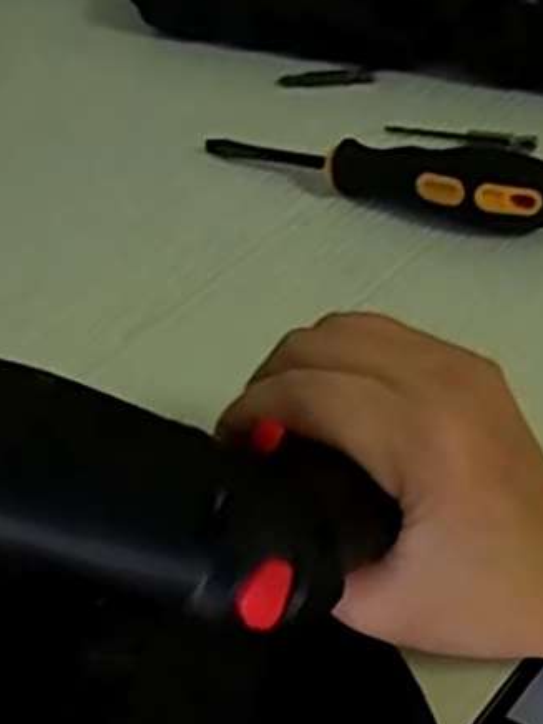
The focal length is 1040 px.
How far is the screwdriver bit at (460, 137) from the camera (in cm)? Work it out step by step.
Opposite edges: (384, 129), (538, 144)
Real span: about 7.2 cm
Span in the image = sqrt((538 - 384)^2 + (144 - 129)^2) = 155 px
Depth = focal length * real span / span in the image = 1040 * 7.2 / 155 = 48.3 cm
